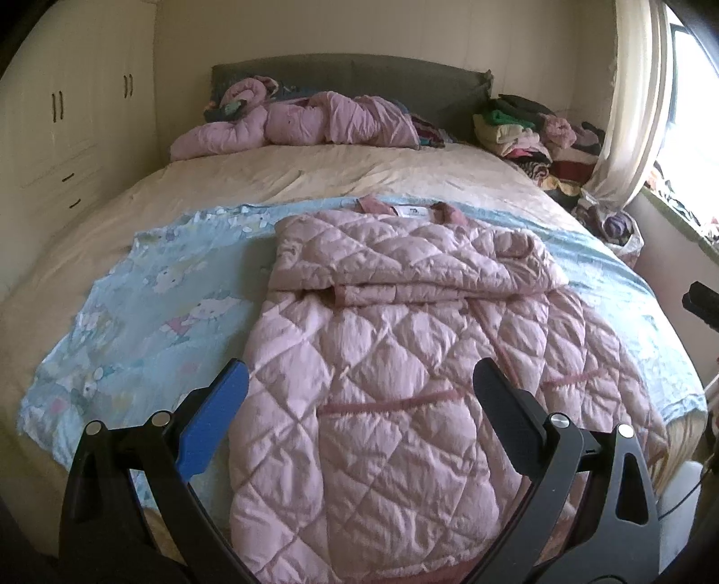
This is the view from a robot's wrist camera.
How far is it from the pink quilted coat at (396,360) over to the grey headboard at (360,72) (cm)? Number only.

205.8

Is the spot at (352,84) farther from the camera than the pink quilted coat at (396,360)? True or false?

True

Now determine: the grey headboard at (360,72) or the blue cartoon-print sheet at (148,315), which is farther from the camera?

grey headboard

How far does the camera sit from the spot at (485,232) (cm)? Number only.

44.0

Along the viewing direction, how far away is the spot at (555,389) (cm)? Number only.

24.5

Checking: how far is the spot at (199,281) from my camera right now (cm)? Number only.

41.7

